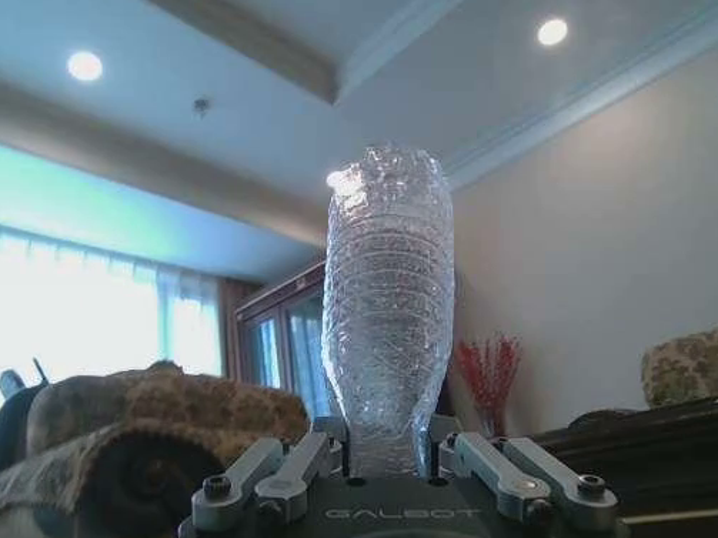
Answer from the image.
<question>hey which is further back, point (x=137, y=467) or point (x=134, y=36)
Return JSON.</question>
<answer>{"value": "point (x=134, y=36)"}</answer>
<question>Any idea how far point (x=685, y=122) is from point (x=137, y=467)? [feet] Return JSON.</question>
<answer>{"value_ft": 9.4}</answer>
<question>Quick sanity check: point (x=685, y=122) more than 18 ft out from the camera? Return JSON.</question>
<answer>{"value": false}</answer>
